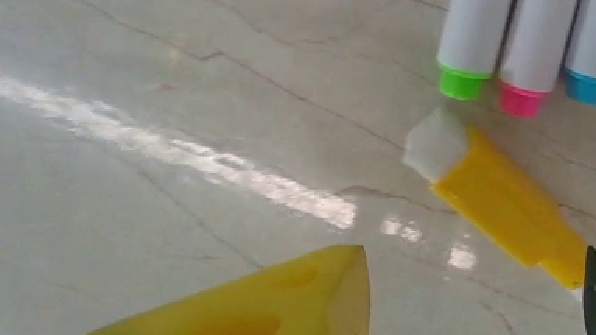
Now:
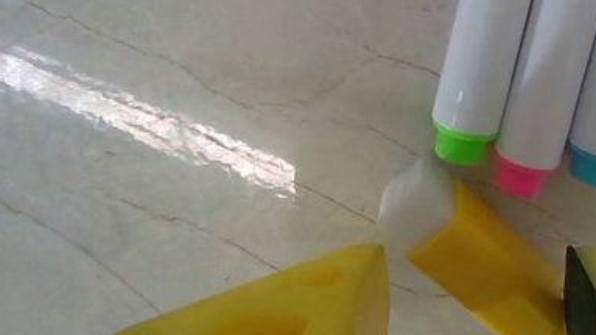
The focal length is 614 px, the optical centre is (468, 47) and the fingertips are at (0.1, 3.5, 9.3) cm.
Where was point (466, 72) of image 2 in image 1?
[467, 17]
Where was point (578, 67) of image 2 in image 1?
[570, 2]
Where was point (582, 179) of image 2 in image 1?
[577, 98]
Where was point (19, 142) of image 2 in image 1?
[88, 79]
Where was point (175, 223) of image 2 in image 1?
[223, 149]
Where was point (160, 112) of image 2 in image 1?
[212, 50]
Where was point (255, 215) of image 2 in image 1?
[294, 141]
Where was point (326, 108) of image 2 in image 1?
[355, 44]
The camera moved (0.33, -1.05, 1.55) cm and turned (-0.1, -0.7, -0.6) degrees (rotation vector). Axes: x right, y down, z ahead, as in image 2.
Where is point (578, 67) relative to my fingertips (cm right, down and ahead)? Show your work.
In image 1: (570, 2)
Lens distortion: small
With the camera's turn undone = (570, 2) rotated by (0.1, 0.7, 0.6) degrees = (578, 2)
Shift in y = 2 - 67 = -65 px
Pixels from centre = 2 - 47 = -45 px
Depth = (focal length * move down - pixels from centre * move ahead) / shift = (614 * (-1.05) - (-45) * 1.55) / (-65) = (-644.7 - (-69.75)) / (-65) = -574.95 / (-65) = 8.8 cm
Right of the camera = (x - centre x) * depth / focal length = (578 - 468) * 8.8 / 614 = 1.6 cm
Down from the camera = (y - centre y) * depth / focal length = (67 - 47) * 8.8 / 614 = 0.3 cm
Offset = (right, down, depth) - fingertips = (1.6, 0.3, 8.8) - (0.1, 3.5, 9.3) = (1.5, -3.2, -0.5) cm
Is that point where the fingertips would close? no
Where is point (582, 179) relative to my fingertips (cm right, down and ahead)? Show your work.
In image 1: (577, 98)
Lens distortion: small
With the camera's turn undone = (577, 98) rotated by (0.1, 0.7, 0.6) degrees = (584, 98)
Shift in y = 98 - 179 = -81 px
Pixels from centre = 98 - 47 = 51 px
Depth = (focal length * move down - pixels from centre * move ahead) / shift = (614 * (-1.05) - 51 * 1.55) / (-81) = (-644.7 - 79.05) / (-81) = -723.75 / (-81) = 8.9 cm
Right of the camera = (x - centre x) * depth / focal length = (582 - 468) * 8.9 / 614 = 1.7 cm
Down from the camera = (y - centre y) * depth / focal length = (179 - 47) * 8.9 / 614 = 1.9 cm
Offset = (right, down, depth) - fingertips = (1.7, 1.9, 8.9) - (0.1, 3.5, 9.3) = (1.6, -1.6, -0.4) cm
Is that point where the fingertips would close? maybe
